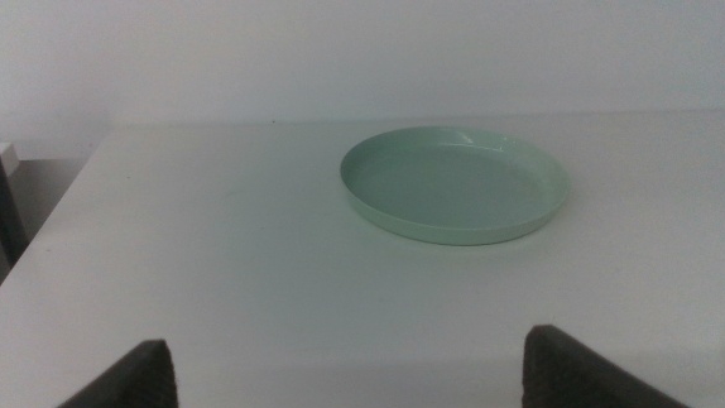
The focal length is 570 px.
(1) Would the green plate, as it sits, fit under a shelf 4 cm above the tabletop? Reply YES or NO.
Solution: YES
